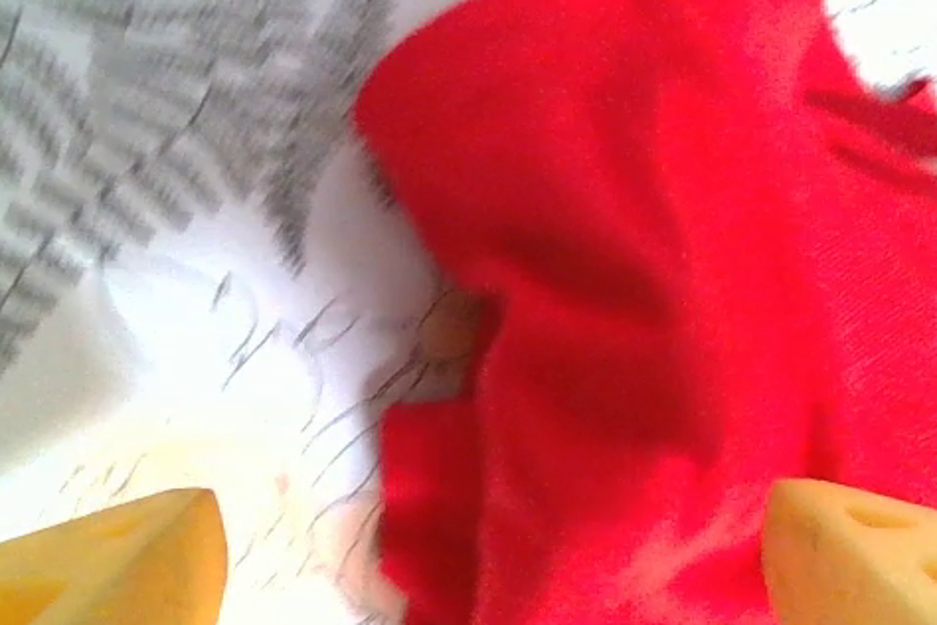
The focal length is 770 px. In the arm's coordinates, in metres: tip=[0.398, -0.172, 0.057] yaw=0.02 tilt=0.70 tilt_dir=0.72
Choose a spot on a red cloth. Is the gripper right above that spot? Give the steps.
Red cloth: pixel (637, 147)
Where the gripper would land: (361, 440)
Error right in the picture ≈ 0.031 m
Error up in the picture ≈ 0.046 m
Picture right, in the arm's axes = (cos(yaw), sin(yaw)) = (cos(0.02), sin(0.02)) = (1.000, 0.020)
Picture up, in the arm's axes = (-sin(yaw), cos(yaw)) = (-0.020, 1.000)
Move = error right × picture right + error up × picture up = 0.031 × (1.000, 0.020) + 0.046 × (-0.020, 1.000) = (0.030, 0.047) m
New position = tip + move = (0.398, -0.172) + (0.030, 0.047) = (0.428, -0.125) m
Length of the move = √(0.030² + 0.047²) = 0.056 m
Lined up (within 0.02 m)? 0.056 ≥ 0.02, so no
